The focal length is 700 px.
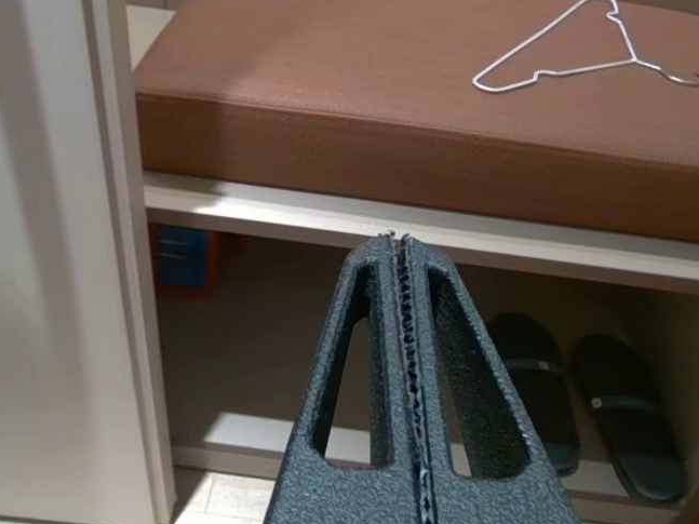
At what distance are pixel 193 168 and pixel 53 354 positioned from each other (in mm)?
225

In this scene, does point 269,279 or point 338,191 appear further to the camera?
point 269,279

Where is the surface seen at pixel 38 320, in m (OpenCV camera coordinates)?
(-0.285, 0.053, 0.624)

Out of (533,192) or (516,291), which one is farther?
(516,291)

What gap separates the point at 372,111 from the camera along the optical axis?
2.151 ft

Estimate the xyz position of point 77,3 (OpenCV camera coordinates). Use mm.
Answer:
(-176, -166, 450)

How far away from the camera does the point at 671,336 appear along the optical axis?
3.178ft

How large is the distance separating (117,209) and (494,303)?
73.4 cm

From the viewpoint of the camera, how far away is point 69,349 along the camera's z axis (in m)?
0.646

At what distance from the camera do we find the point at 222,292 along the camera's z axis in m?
1.103

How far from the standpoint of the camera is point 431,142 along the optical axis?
0.657 metres

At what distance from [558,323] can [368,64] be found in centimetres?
58.6

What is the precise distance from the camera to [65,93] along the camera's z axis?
0.488m

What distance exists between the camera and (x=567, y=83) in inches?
29.13

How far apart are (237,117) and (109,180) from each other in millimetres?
164

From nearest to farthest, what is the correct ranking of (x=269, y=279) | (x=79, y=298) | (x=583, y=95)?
(x=79, y=298)
(x=583, y=95)
(x=269, y=279)

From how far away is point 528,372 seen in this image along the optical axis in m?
1.002

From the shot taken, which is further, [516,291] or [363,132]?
[516,291]

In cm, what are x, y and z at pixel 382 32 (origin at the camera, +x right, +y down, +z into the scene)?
(3.4, -25.6, 79.8)

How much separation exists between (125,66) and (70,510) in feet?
1.852

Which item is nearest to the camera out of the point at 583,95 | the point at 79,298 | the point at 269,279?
the point at 79,298

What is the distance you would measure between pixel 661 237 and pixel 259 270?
63.9cm

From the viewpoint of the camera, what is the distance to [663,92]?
0.752m
